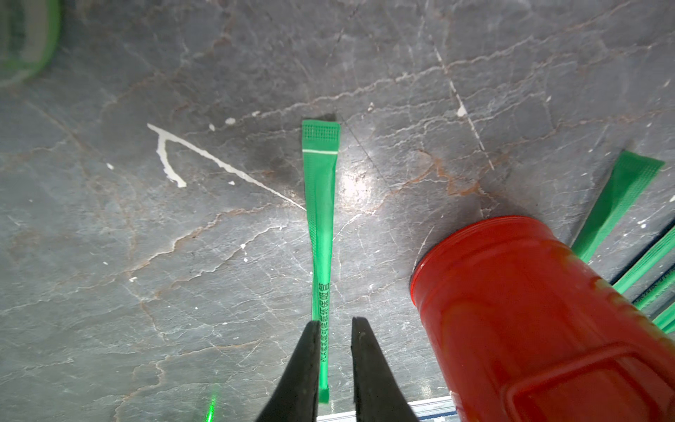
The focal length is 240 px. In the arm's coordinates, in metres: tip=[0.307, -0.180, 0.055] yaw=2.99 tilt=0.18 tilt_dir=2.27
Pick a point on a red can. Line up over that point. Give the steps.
Red can: at (547, 349)
Where the gripper would land: (327, 263)
Gap right in the picture ≈ 0.070 m
Gap up in the picture ≈ 0.010 m, after correcting for the viewing angle (in raw pixels, the point is below the landing spot)
Picture right, in the arm's axes = (cos(yaw), sin(yaw)) = (cos(2.99), sin(2.99)) = (-0.989, 0.151)
Picture up, in the arm's axes = (-sin(yaw), cos(yaw)) = (-0.151, -0.989)
Move = gap right * picture right + gap up * picture up = 0.070 * (-0.989, 0.151) + 0.010 * (-0.151, -0.989) = (-0.071, 0.001) m
Target = tip + move = (0.307, -0.180) + (-0.071, 0.001) = (0.236, -0.179) m
Length of the move = sqrt((-0.071)^2 + 0.001^2) = 0.071 m
Lined up before the move (within 0.02 m)? 0.071 >= 0.02, so no
